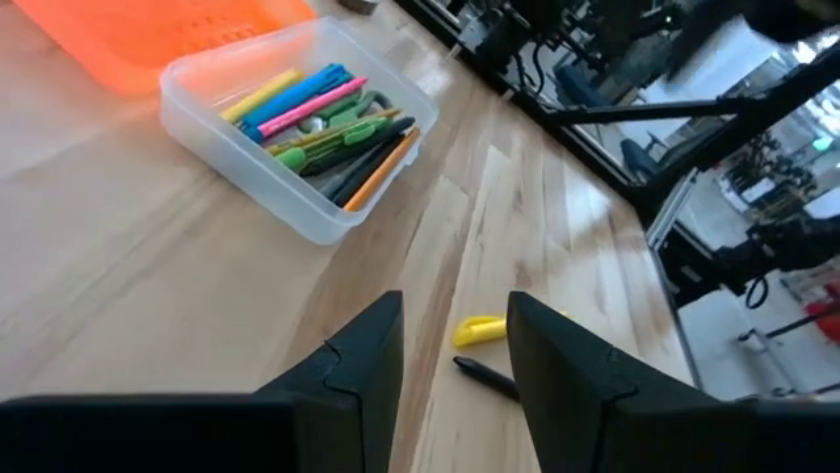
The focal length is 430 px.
Prompt: From the jaws, how far left or right is the black pen at (486, 375)?
[A] 30 millimetres to the right [B] 30 millimetres to the left
Response: A

Prompt: For a straight-on approach to the box at (211, 78), what lateral and vertical repositioning does the gripper need first?
[A] 146 millimetres to the right, 61 millimetres down [B] 146 millimetres to the left, 61 millimetres down [C] 146 millimetres to the right, 61 millimetres up [D] 146 millimetres to the left, 61 millimetres up
Response: D

Prompt: Which way should the end effector shift to line up with the yellow marker at (290, 78), left or right?
[A] left [B] right
Response: A

Prompt: My fingers need to get to the pink pencil. Left or right, up or down, forward or back, by how much each?
[A] 107 millimetres to the right, 32 millimetres down, 196 millimetres forward [B] 107 millimetres to the left, 32 millimetres up, 196 millimetres forward [C] 107 millimetres to the right, 32 millimetres up, 196 millimetres forward [D] 107 millimetres to the left, 32 millimetres down, 196 millimetres forward
Response: B

